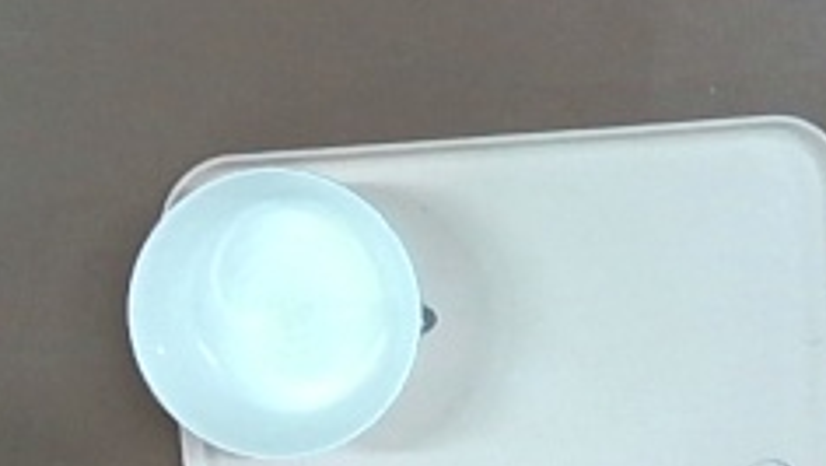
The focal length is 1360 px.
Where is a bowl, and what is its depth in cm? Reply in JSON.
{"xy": [274, 310], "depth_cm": 59.1}
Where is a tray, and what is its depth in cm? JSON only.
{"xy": [659, 369], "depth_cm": 61.5}
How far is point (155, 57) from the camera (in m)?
0.596
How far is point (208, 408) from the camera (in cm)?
57.2
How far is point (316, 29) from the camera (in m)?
0.597
